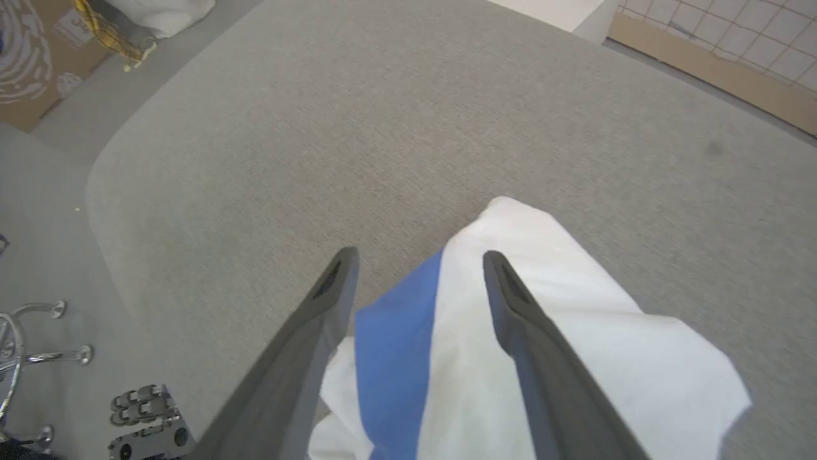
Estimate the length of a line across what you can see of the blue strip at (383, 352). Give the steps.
Actual size: about 3.8 cm
Edges: (355, 350), (429, 357)
Apparent size = sqrt((429 - 355)^2 + (357 - 350)^2) = 74 px
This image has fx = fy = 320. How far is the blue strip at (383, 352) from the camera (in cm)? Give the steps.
Depth = focal length * actual size / apparent size = 320 * 3.8 / 74 = 16.4 cm
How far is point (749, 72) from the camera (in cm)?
57.8
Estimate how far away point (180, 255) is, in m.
0.286
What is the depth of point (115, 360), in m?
0.841
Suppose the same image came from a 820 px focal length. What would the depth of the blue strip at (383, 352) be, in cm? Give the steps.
Depth = focal length * actual size / apparent size = 820 * 3.8 / 74 = 42.1 cm
